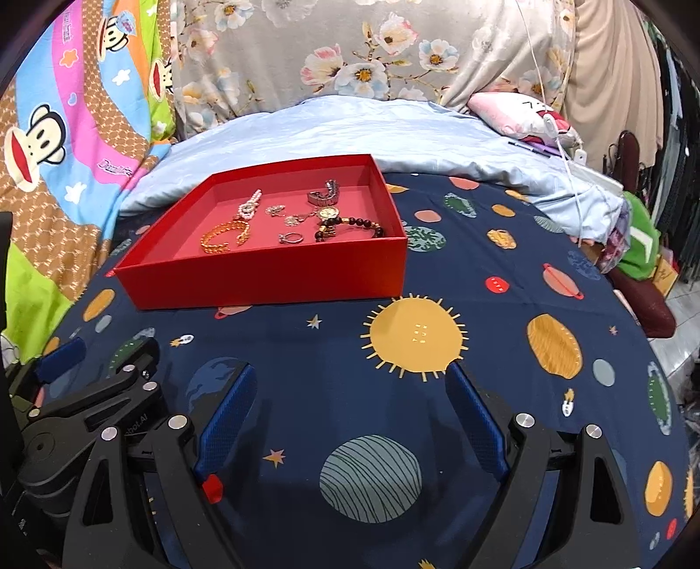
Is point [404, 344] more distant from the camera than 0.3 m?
No
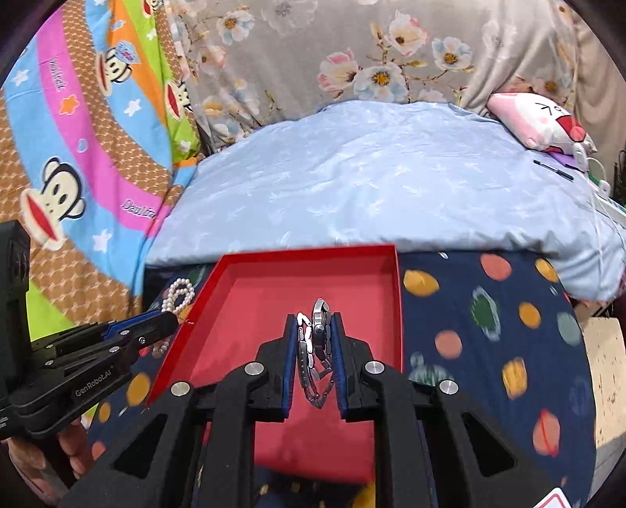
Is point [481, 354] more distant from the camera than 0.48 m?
No
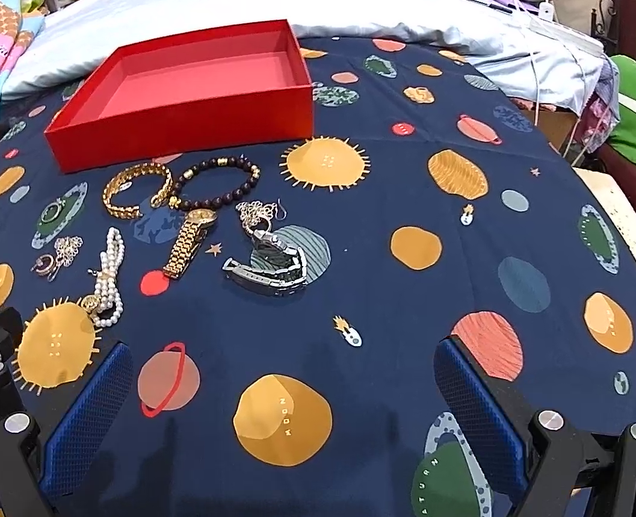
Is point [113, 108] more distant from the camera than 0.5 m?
No
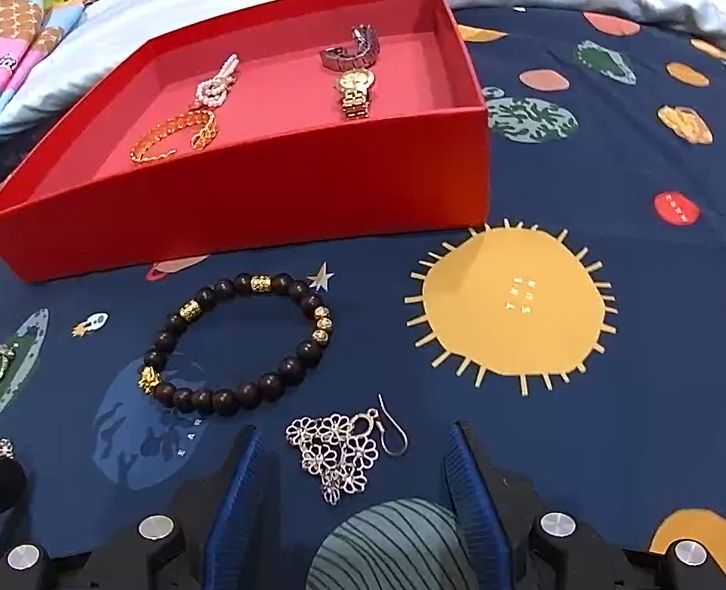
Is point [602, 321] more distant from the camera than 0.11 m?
Yes
